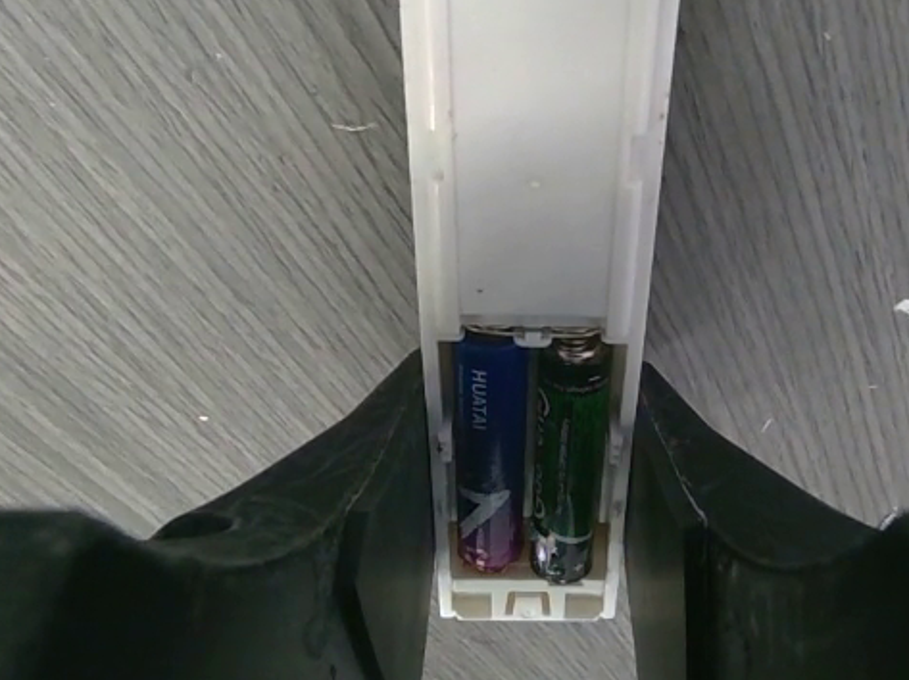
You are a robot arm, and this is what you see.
Input: In camera terms, the target is the green cylindrical battery at (575, 364): what left/right, up/down and forward/back move should the purple-blue battery at (491, 360) make to get there? Round it.
Output: right: 1 cm, then down: 0 cm, then back: 0 cm
Input: Check this for me: is the purple-blue battery at (491, 360) narrower than 2.3 cm? (yes/no)
Output: yes
Input: Fingers open to 2.2 cm. Is the green cylindrical battery at (575, 364) too wide for them? (yes/no)
Output: no
